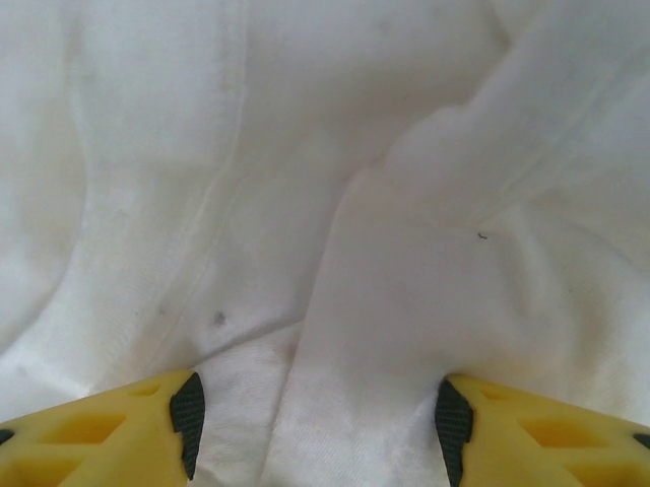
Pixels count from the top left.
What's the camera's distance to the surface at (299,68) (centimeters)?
I'd say 8 centimeters.
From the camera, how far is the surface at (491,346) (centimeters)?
Approximately 9 centimeters.
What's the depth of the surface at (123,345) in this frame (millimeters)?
Looks like 98 millimeters.
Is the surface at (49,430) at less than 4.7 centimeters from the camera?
No.
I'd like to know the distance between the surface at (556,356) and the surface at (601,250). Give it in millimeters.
Best guess: 25 millimeters.
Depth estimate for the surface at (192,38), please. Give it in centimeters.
About 8 centimeters.
